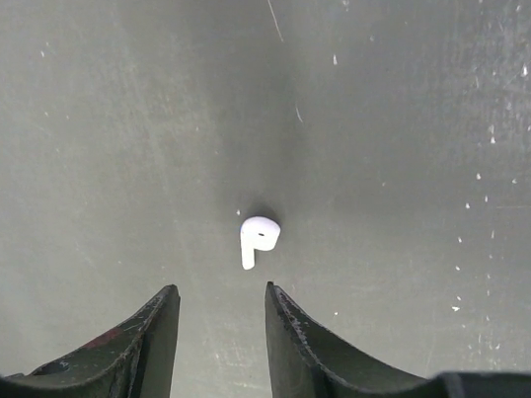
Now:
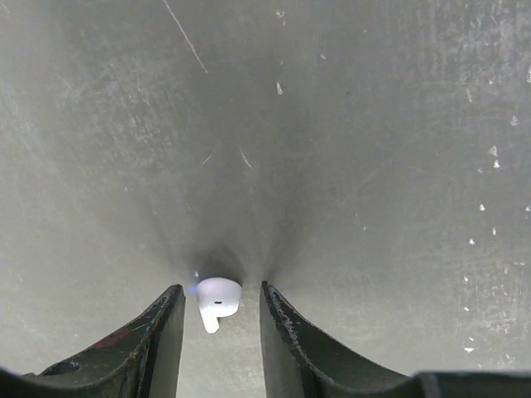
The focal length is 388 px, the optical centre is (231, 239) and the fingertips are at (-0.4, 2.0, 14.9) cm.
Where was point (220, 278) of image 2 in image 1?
[262, 218]
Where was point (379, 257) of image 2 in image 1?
[392, 211]
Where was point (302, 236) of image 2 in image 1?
[333, 186]
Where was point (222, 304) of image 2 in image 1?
[264, 237]
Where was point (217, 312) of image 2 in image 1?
[258, 244]
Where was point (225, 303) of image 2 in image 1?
[266, 237]
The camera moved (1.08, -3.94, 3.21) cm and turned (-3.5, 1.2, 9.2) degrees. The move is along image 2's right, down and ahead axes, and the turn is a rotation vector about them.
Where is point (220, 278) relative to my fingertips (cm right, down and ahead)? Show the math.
Same point in image 1: (262, 218)
Lens distortion: small
With the camera's turn undone = (262, 218) rotated by (3.5, -1.2, -9.2) degrees = (248, 190)
Parallax in y = 190 - 278 = -88 px
Pixels from centre = 190 - 239 = -49 px
Depth = (focal length · move down - pixels from centre · move ahead) / parallax = (388 · (-3.94) - (-49) · 3.21) / (-88) = (-1528.72 - (-157.29)) / (-88) = -1371.43 / (-88) = 15.6 cm
Right of the camera = (x - centre x) · depth / focal length = (220 - 231) · 15.6 / 388 = -0.4 cm
Down from the camera = (y - centre y) · depth / focal length = (278 - 239) · 15.6 / 388 = 1.6 cm
From the fingertips = (right, down, depth) - fingertips = (-0.4, 1.6, 15.6) - (-0.4, 2.0, 14.9) = (0.0, -0.4, 0.7) cm
Would the fingertips close on that exact spot? maybe
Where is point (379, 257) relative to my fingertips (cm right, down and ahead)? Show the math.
Same point in image 1: (392, 211)
Lens distortion: small
With the camera's turn undone = (392, 211) rotated by (3.5, -1.2, -9.2) degrees = (375, 163)
Parallax in y = 163 - 257 = -94 px
Pixels from centre = 163 - 239 = -76 px
Depth = (focal length · move down - pixels from centre · move ahead) / parallax = (388 · (-3.94) - (-76) · 3.21) / (-94) = (-1528.72 - (-243.96)) / (-94) = -1284.76 / (-94) = 13.7 cm
Right of the camera = (x - centre x) · depth / focal length = (379 - 231) · 13.7 / 388 = 5.2 cm
Down from the camera = (y - centre y) · depth / focal length = (257 - 239) · 13.7 / 388 = 0.6 cm
From the fingertips = (right, down, depth) - fingertips = (5.2, 0.6, 13.7) - (-0.4, 2.0, 14.9) = (5.6, -1.4, -1.2) cm
Would the fingertips close on that exact spot? no
